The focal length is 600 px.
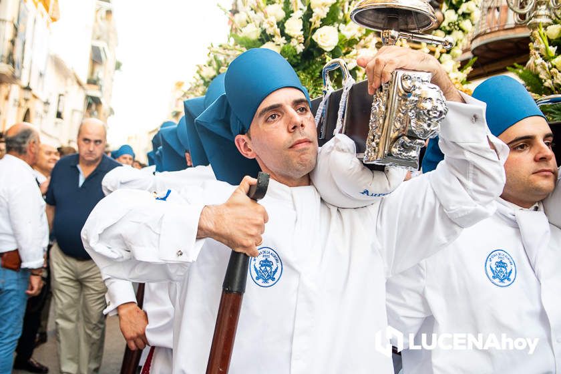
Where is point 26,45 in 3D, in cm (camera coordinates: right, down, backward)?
(-925, -517, -2177)

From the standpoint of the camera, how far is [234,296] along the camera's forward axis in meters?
2.08

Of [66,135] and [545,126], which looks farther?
[66,135]

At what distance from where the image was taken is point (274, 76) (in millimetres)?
2469

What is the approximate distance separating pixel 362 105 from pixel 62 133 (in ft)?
112

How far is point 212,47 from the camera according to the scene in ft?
15.2

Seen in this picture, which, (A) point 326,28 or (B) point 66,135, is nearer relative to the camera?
(A) point 326,28

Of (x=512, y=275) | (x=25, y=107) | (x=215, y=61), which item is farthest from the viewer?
(x=25, y=107)

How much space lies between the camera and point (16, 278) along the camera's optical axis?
496cm

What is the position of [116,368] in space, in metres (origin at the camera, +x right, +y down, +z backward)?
(-1.75, 1.94, -6.39)

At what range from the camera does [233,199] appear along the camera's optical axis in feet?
6.90

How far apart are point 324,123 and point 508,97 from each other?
97 centimetres

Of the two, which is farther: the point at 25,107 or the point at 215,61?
the point at 25,107

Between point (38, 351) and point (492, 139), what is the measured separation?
6.16 meters

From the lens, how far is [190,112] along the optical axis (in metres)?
3.78

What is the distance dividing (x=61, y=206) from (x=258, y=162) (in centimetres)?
348

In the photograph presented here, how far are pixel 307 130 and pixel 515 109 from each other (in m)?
1.10

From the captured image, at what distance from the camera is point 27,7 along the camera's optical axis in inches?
818

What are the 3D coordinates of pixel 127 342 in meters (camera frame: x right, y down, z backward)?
(-0.80, 0.81, -3.12)

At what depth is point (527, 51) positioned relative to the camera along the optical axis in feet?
25.1

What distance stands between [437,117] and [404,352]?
1.66m

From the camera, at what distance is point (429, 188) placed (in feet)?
7.76

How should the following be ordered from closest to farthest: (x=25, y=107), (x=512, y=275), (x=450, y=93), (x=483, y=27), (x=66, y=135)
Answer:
(x=450, y=93)
(x=512, y=275)
(x=483, y=27)
(x=25, y=107)
(x=66, y=135)
